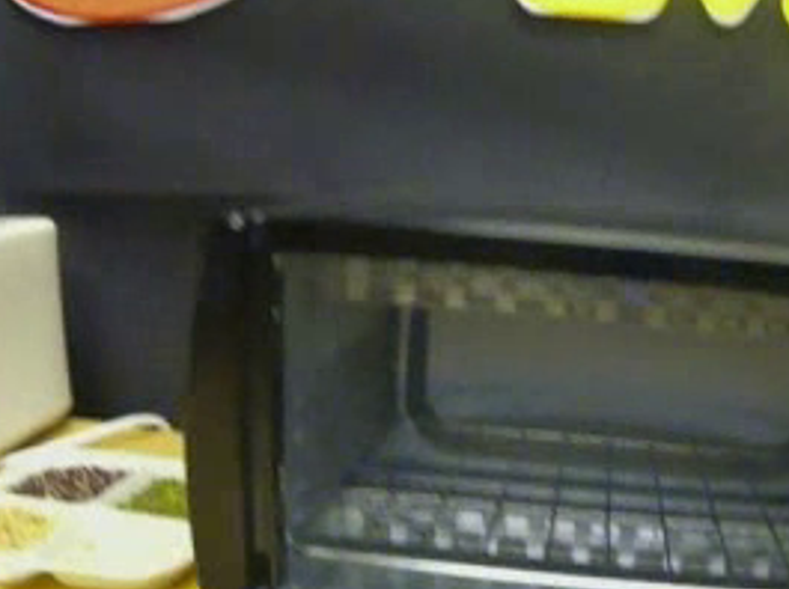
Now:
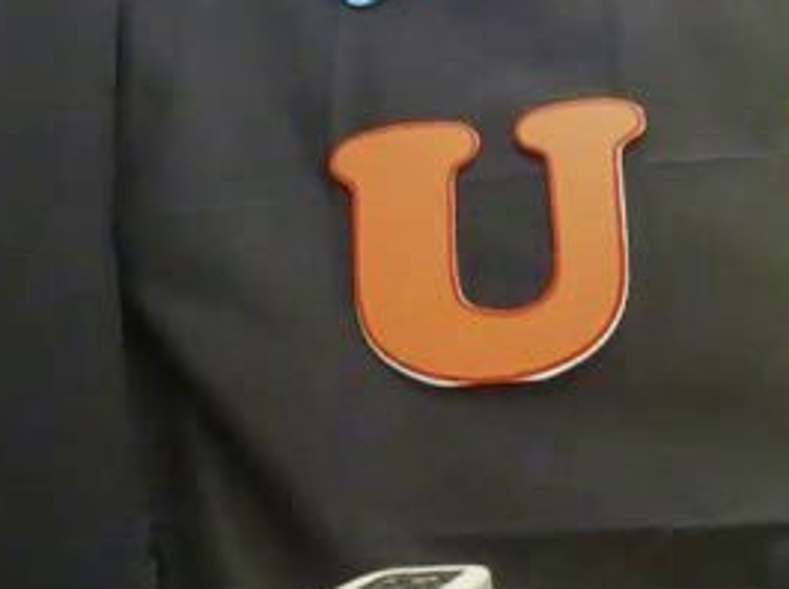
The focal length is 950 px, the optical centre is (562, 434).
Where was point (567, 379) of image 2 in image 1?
[204, 22]
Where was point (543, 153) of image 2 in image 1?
out of view
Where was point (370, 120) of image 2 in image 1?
out of view
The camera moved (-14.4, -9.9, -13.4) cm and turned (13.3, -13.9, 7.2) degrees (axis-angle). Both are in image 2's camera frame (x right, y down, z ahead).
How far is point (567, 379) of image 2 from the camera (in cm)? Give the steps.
In image 1: (204, 22)
Lens distortion: too large to triangulate
Depth ≈ 85.8 cm
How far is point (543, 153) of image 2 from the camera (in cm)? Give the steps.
In image 1: out of view, so can't triangulate
Depth ≈ 86.7 cm
